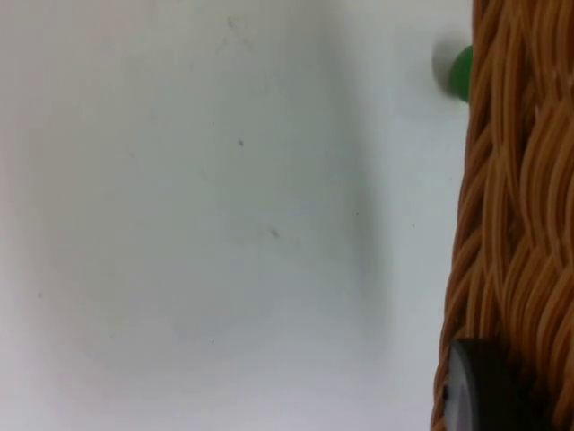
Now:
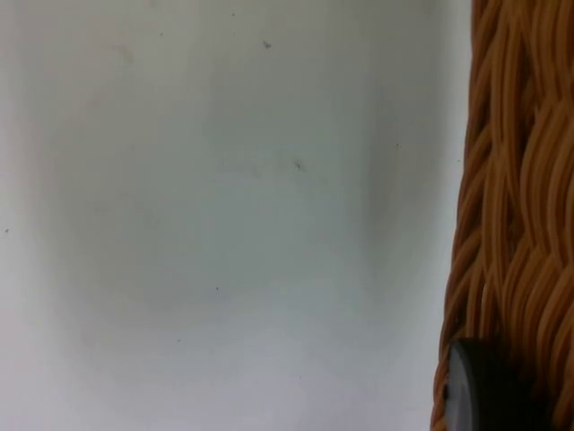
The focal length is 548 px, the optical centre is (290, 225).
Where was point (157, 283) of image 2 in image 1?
[161, 338]
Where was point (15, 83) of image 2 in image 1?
[48, 180]
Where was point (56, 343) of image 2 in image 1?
[77, 393]
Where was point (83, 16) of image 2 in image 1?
[99, 130]
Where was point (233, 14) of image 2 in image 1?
[212, 121]
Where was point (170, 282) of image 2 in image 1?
[172, 337]
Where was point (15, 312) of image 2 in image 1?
[44, 365]
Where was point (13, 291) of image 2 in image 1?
[43, 347]
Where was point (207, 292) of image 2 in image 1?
[204, 345]
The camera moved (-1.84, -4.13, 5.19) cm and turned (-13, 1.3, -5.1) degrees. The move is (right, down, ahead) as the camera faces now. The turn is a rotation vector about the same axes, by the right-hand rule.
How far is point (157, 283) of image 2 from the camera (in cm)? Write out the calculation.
Match in image 1: (161, 338)
Lens distortion: small
Without the rotation = (161, 338) rotated by (13, -1.3, 5.1) degrees = (146, 200)
Shift in y = 200 - 283 = -83 px
Pixels from centre = 200 - 225 = -25 px
Depth = (focal length · move down - pixels from centre · move ahead) / shift = (548 · (-4.13) - (-25) · 5.19) / (-83) = (-2263.24 - (-129.75)) / (-83) = -2133.49 / (-83) = 25.7 cm
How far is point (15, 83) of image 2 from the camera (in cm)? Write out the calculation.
Match in image 1: (48, 180)
Lens distortion: small
Without the rotation = (48, 180) rotated by (13, -1.3, 5.1) degrees = (31, 25)
Shift in y = 25 - 83 = -58 px
Pixels from centre = 25 - 225 = -200 px
Depth = (focal length · move down - pixels from centre · move ahead) / shift = (548 · (-4.13) - (-200) · 5.19) / (-58) = (-2263.24 - (-1038)) / (-58) = -1225.24 / (-58) = 21.1 cm
